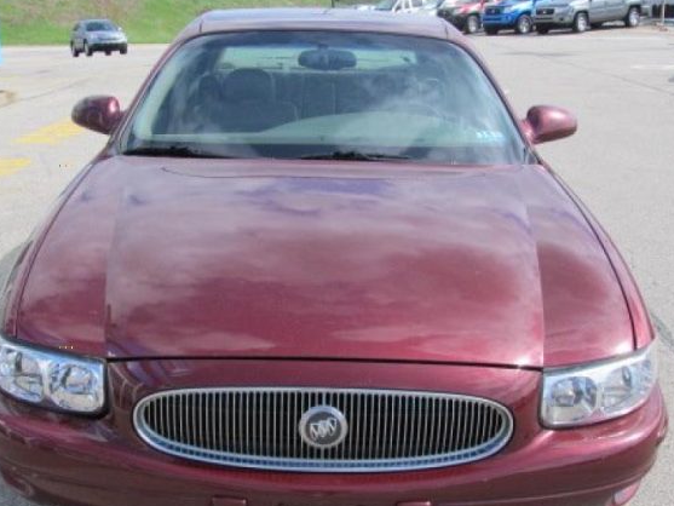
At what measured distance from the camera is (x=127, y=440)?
228cm

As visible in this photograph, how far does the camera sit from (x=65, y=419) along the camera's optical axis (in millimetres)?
2322

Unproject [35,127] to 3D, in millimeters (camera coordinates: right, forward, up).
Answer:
(-4172, 11975, 1735)

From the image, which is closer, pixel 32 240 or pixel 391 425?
pixel 391 425

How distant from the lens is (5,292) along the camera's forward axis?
2.68 metres

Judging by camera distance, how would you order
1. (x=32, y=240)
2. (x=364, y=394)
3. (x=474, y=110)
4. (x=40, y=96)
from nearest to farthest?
1. (x=364, y=394)
2. (x=32, y=240)
3. (x=474, y=110)
4. (x=40, y=96)

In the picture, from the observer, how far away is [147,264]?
2604 mm

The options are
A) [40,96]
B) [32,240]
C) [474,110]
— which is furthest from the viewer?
[40,96]

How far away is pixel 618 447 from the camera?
93.9 inches

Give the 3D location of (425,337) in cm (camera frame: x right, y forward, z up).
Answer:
(24, 233, -22)

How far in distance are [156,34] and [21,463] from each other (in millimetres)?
58540

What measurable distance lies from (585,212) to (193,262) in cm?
145

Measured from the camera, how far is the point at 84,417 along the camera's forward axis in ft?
7.59

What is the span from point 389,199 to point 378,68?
115cm

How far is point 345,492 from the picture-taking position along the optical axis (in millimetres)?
2223

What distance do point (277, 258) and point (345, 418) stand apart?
58 centimetres

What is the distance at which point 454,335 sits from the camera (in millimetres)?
2344

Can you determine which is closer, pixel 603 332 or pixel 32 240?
pixel 603 332

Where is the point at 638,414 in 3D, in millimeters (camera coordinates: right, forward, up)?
(845, 2467, -454)

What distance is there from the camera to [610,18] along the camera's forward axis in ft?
121

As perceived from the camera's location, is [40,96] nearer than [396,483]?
No

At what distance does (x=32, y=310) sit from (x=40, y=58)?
104 feet

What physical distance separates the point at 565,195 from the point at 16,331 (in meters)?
2.01
